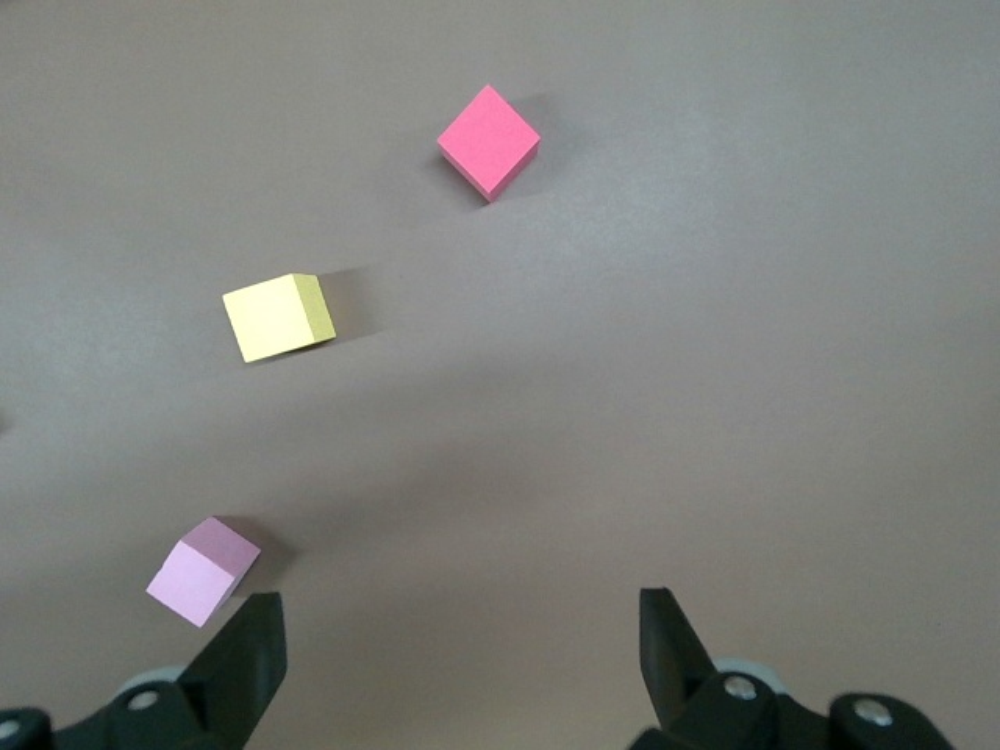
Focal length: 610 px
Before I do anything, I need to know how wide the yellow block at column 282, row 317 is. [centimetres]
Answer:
8.1 cm
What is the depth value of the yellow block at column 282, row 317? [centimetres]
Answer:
Approximately 50.0 cm.
